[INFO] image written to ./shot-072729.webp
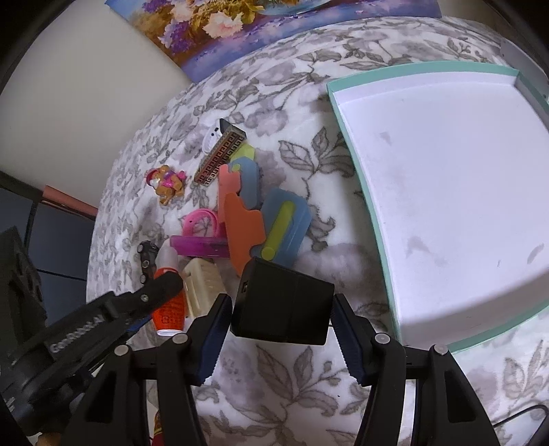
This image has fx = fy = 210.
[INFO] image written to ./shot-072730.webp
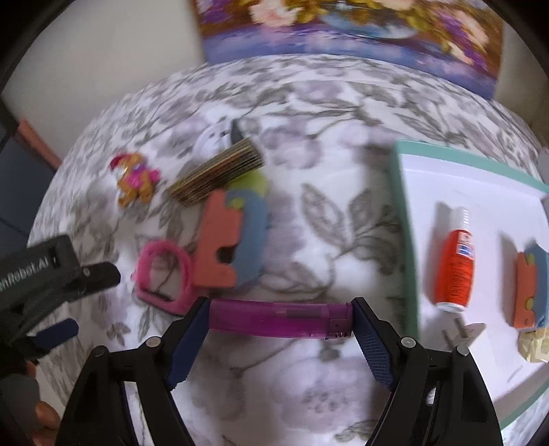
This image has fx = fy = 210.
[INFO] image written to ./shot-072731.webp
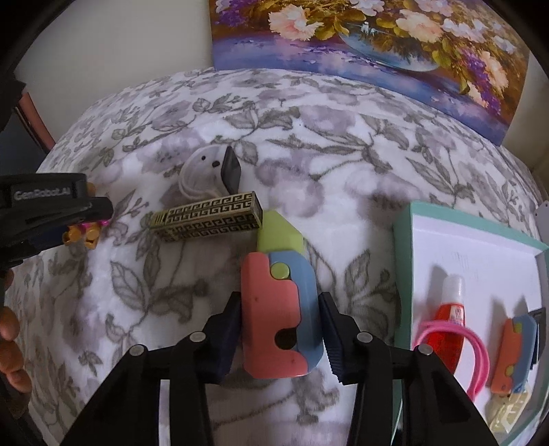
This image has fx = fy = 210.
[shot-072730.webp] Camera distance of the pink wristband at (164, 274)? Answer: 14.9 centimetres
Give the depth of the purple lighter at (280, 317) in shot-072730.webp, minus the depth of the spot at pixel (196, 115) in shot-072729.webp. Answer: -21.8 centimetres
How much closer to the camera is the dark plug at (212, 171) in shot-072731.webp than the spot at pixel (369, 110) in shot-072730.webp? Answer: 4.7 centimetres
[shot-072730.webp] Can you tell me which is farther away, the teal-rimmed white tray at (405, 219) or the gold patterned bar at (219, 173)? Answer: the gold patterned bar
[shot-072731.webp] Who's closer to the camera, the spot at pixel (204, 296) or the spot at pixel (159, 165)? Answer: the spot at pixel (204, 296)
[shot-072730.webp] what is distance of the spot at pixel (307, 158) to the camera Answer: 16.5 centimetres
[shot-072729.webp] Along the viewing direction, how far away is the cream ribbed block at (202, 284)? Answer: 16.1 centimetres
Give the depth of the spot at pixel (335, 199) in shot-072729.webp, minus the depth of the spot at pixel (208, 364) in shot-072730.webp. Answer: 4.3 centimetres
